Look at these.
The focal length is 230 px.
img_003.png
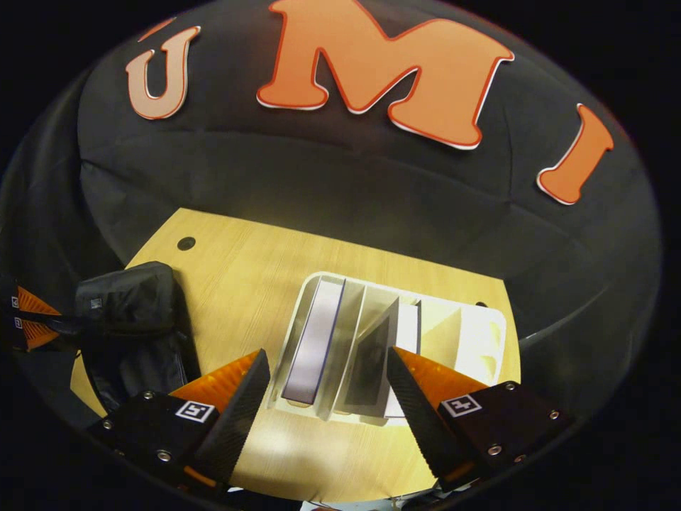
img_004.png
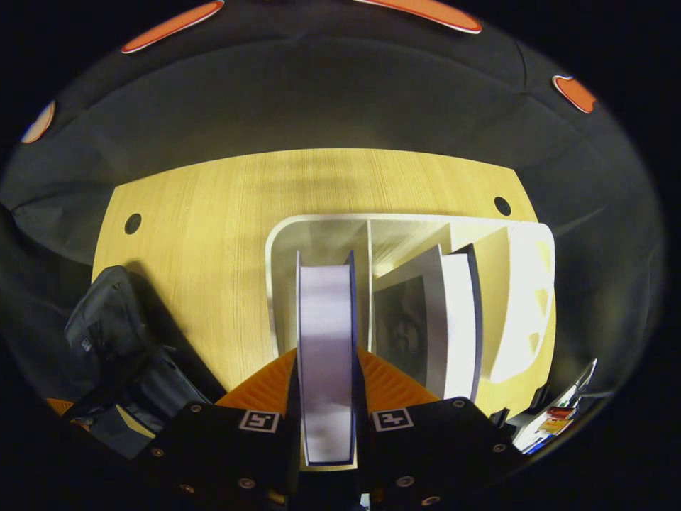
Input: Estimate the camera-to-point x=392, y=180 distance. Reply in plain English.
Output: That's 41.5 cm.
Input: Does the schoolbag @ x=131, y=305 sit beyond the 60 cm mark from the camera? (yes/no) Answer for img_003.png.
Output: no
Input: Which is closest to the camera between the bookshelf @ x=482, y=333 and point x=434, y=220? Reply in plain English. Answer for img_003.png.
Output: The bookshelf @ x=482, y=333 is closer to the camera.
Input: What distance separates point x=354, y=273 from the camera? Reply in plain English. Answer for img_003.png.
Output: Roughly 55.0 cm.
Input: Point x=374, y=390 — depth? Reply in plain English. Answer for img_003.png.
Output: 19.9 cm, roughly.
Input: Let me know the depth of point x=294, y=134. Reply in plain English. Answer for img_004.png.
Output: Roughly 35.4 cm.
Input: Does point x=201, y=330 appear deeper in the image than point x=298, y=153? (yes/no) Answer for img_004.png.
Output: no
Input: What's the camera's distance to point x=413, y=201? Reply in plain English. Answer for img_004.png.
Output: Roughly 40.5 cm from the viewpoint.
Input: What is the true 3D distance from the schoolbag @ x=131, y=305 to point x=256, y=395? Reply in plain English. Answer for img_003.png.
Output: Best guess: 41.9 cm.
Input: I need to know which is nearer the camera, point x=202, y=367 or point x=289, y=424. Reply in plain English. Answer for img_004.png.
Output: Point x=289, y=424 is the nearer one.
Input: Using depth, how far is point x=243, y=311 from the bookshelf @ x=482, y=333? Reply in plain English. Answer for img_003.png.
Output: Close to 45.7 cm.
